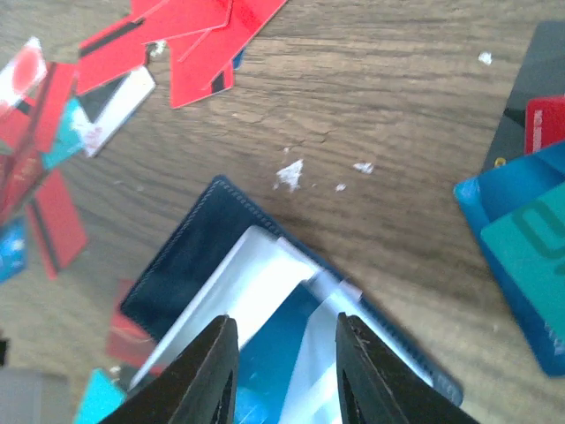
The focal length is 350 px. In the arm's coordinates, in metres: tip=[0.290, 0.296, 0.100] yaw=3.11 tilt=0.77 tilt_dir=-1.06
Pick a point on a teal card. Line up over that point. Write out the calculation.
Teal card: pixel (526, 238)
Where the gripper would land: (356, 314)
Gap right in the image ≈ 0.071 m
Gap up in the image ≈ 0.032 m
Image right, in the arm's axes = (cos(yaw), sin(yaw)) = (cos(3.11), sin(3.11)) = (-1.000, 0.032)
Image up, in the arm's axes = (-sin(yaw), cos(yaw)) = (-0.032, -1.000)
Move = gap right × image right + gap up × image up = 0.071 × (-1.000, 0.032) + 0.032 × (-0.032, -1.000) = (-0.072, -0.030) m
Target = tip + move = (0.290, 0.296) + (-0.072, -0.030) = (0.218, 0.266) m
Distance to move = √((-0.072)² + (-0.030)²) = 0.078 m
Already lined up (within 0.02 m)? 0.078 ≥ 0.02, so no
